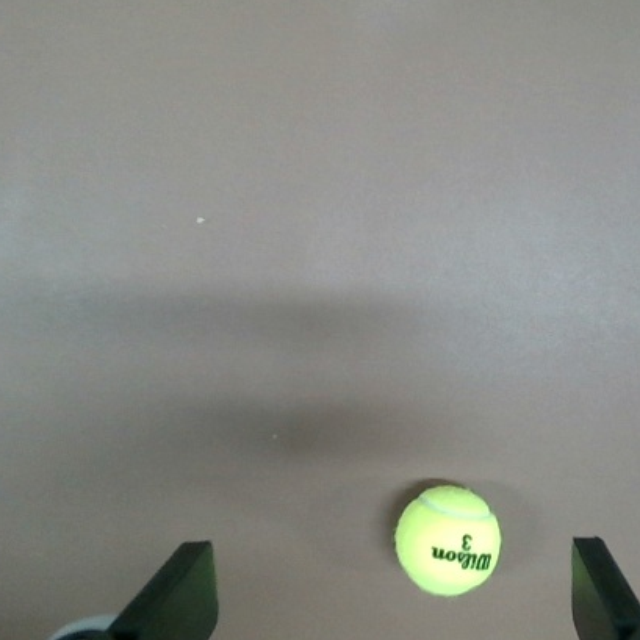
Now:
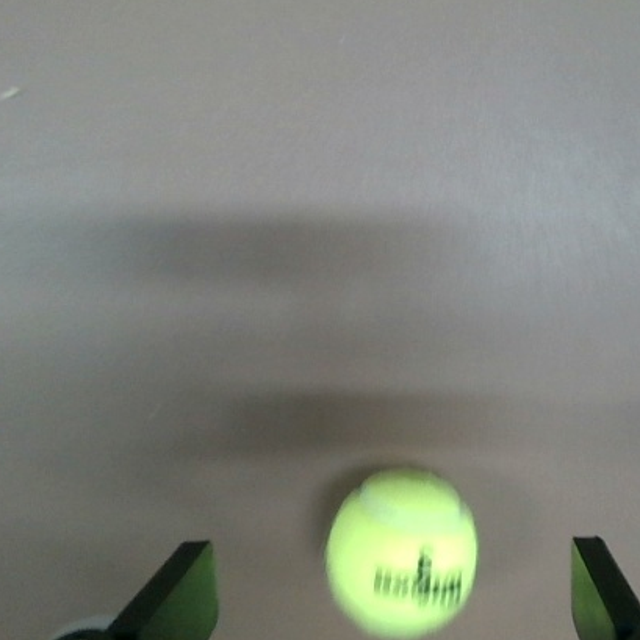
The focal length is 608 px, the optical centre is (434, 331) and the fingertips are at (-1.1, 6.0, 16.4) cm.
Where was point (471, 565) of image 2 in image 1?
[497, 552]
